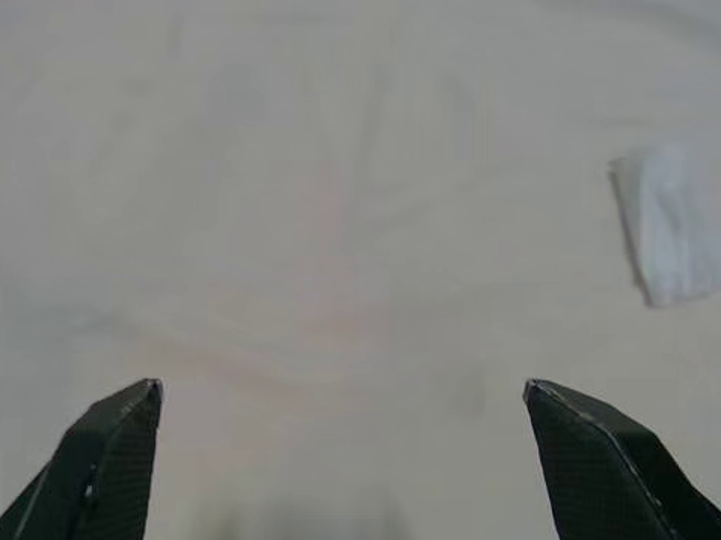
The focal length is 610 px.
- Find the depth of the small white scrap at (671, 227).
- about 34.1 centimetres
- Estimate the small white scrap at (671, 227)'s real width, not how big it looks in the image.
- about 5.0 centimetres
